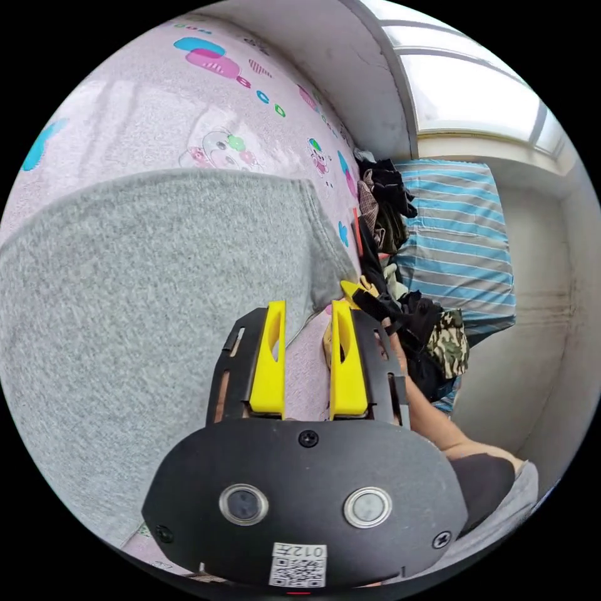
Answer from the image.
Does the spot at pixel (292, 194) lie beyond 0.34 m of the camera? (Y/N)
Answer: N
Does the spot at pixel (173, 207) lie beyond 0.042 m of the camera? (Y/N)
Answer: Y
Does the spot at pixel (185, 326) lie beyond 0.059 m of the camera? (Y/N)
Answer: Y
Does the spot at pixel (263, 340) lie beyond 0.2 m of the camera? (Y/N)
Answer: N
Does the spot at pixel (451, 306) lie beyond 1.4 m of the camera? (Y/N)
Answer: N
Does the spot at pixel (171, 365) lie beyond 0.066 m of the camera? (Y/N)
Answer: Y
